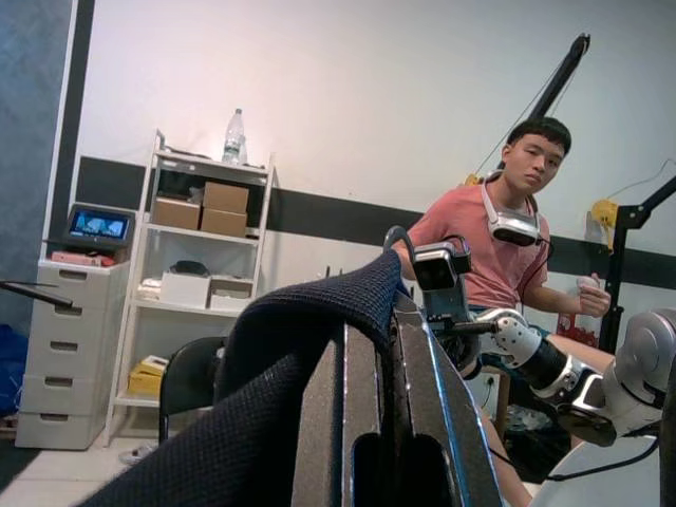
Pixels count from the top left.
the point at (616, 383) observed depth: 15.9 inches
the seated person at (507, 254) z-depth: 43.7 inches
